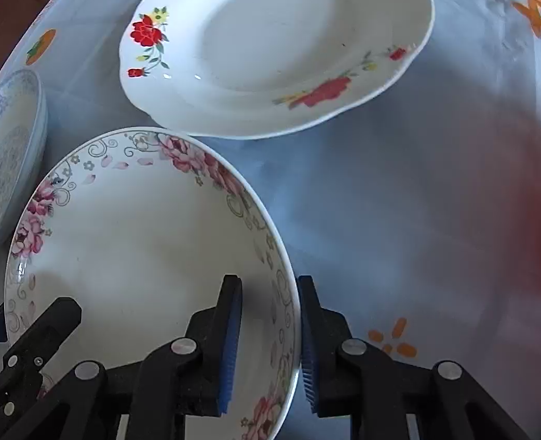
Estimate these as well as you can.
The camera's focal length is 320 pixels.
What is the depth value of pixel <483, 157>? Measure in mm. 120 mm
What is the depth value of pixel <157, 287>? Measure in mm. 147 mm
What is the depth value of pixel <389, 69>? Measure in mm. 111 mm
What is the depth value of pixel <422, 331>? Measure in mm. 114 mm
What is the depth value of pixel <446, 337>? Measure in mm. 110 mm
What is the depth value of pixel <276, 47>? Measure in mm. 161 mm
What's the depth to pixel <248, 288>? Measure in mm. 128 mm
